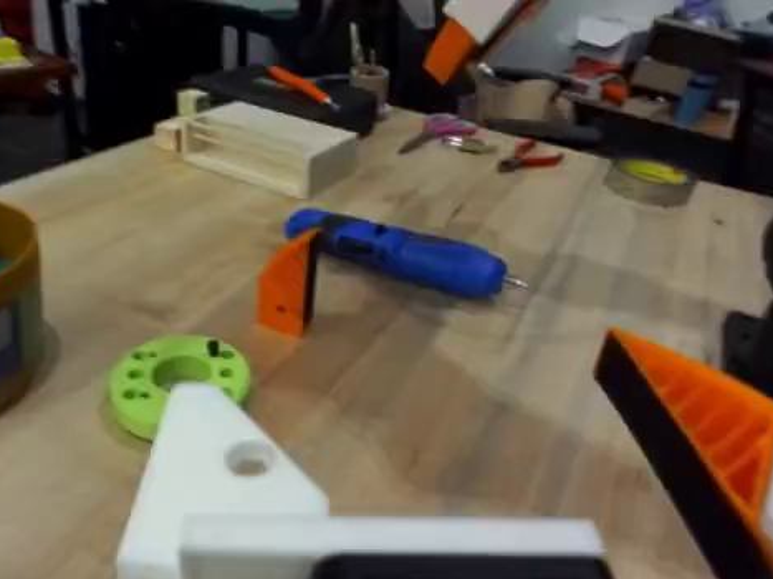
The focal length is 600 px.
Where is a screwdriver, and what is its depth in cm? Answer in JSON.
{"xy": [399, 257], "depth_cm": 52.6}
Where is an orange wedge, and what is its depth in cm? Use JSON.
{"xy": [290, 283], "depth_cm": 44.3}
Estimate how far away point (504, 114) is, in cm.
146.9
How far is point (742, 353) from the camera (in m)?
0.471
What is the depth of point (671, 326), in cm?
52.5
